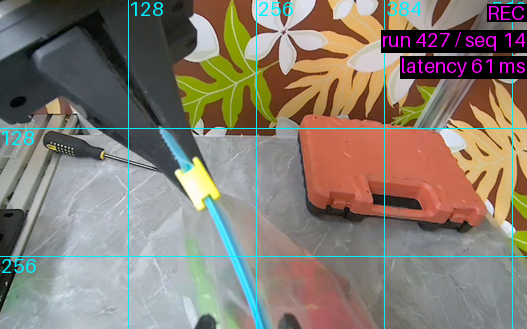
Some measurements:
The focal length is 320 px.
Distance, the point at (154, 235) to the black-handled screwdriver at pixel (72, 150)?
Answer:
19.9 cm
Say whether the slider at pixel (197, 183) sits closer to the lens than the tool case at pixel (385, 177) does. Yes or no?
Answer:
Yes
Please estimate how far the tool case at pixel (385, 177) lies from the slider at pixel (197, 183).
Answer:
44.1 cm
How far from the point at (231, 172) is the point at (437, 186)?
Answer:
32.5 cm
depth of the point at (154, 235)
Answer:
43.0 cm
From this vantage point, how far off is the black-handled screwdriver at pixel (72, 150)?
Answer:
48.5 cm
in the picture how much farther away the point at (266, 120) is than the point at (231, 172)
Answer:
11.9 cm
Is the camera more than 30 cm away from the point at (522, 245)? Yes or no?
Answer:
Yes
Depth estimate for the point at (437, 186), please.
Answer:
51.2 cm
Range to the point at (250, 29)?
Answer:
51.6 cm
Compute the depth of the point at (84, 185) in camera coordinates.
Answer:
46.3 cm
